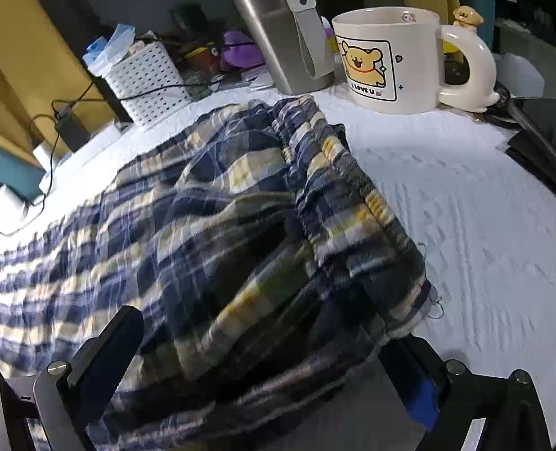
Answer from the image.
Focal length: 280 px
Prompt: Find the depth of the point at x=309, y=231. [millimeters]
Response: Approximately 96 millimeters

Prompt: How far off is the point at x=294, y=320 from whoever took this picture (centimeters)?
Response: Approximately 9.2 centimeters

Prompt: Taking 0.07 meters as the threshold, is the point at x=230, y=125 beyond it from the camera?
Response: Yes

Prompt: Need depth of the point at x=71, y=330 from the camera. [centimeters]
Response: Approximately 14.7 centimeters

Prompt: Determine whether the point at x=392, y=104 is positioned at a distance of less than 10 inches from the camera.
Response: Yes

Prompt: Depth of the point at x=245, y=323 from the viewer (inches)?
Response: Approximately 3.6 inches

